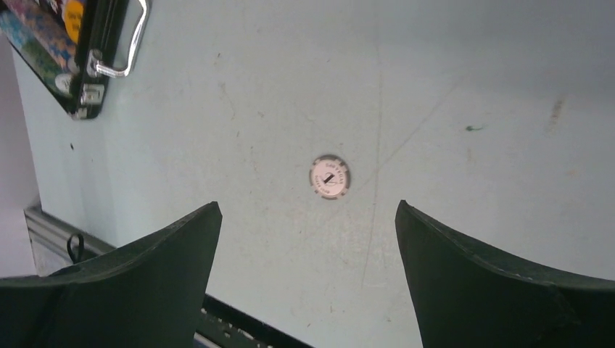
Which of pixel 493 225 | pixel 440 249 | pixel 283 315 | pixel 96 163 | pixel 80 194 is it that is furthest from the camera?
pixel 80 194

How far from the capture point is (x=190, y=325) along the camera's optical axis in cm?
11.1

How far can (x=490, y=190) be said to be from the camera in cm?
22.1

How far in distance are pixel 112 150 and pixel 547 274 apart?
1.693 feet

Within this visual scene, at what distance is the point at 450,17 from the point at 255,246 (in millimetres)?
280

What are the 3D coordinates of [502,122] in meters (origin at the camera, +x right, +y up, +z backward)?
(0.130, 0.034, -0.208)

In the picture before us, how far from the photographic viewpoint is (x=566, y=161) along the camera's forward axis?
196mm

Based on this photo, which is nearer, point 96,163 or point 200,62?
point 200,62

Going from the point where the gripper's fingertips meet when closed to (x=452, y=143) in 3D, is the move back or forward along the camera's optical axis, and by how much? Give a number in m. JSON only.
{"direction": "forward", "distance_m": 0.077}

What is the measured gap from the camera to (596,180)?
19.0cm

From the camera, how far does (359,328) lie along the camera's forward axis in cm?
30.3

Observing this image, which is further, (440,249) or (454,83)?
(454,83)

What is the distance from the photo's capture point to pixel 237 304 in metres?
0.39

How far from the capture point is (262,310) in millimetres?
367

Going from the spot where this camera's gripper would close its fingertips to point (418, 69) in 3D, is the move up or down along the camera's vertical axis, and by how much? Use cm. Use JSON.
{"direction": "up", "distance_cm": 9.3}

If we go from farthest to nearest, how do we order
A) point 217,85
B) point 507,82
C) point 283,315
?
point 283,315 > point 217,85 > point 507,82

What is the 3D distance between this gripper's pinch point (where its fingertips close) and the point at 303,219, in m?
0.16

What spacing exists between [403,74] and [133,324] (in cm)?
22.4

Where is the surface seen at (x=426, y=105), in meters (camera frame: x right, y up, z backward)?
(0.086, 0.051, -0.230)

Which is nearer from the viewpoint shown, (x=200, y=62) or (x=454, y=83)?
(x=454, y=83)

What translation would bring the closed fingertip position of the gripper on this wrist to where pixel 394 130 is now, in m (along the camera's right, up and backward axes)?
(0.068, 0.051, -0.096)

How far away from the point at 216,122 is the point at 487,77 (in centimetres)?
25.6

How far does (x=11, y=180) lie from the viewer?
642mm

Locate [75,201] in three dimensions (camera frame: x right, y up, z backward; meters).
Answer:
(-0.416, -0.048, -0.548)

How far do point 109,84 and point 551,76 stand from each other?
0.48 metres

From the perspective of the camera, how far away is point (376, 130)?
253 millimetres

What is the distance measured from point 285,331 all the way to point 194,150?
23.4 centimetres
